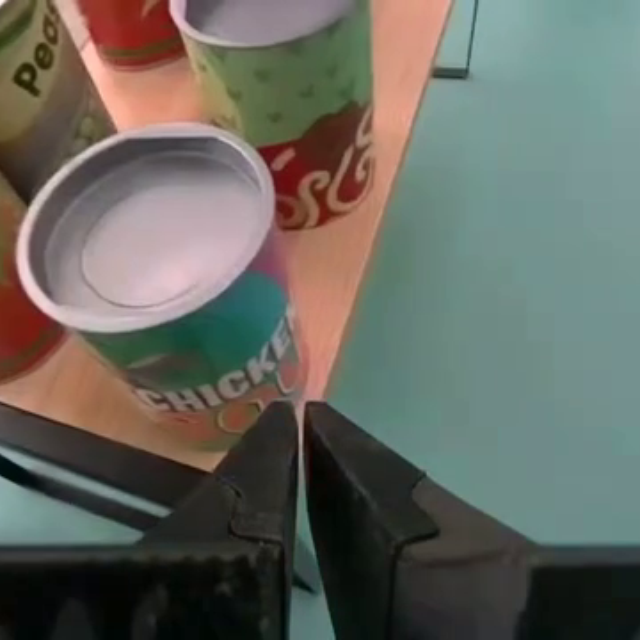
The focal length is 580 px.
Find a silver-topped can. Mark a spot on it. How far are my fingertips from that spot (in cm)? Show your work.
Where the fingertips would meet: pixel (300, 426), depth ~ 11.0 cm
Silver-topped can: pixel (148, 251), depth ~ 14.2 cm
Forward = object depth - fingertip depth = 14.2 - 11.0 = 3.2 cm
Right of the fingertips ~ -3.4 cm
Down from the fingertips ~ -3.7 cm
Total distance = sqrt(forward**2 + right**2 + down**2) = sqrt(3.2**2 + (-3.4)**2 + (-3.7)**2) = 6.0 cm
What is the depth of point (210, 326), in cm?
13.2
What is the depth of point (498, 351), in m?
0.344
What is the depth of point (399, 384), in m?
0.347
